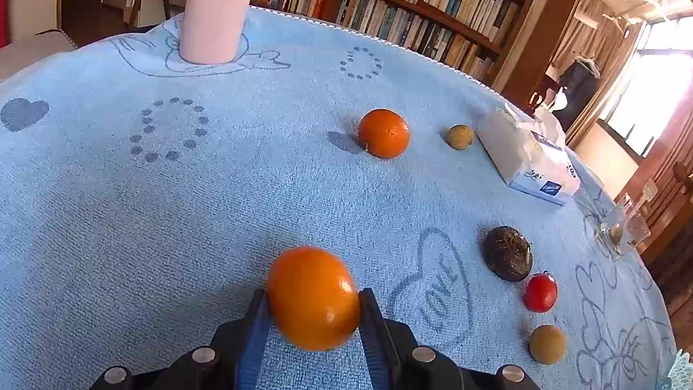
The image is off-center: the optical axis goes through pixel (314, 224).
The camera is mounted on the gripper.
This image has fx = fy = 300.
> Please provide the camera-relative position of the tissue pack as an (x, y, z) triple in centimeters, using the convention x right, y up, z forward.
(21.5, 5.6, 23.6)
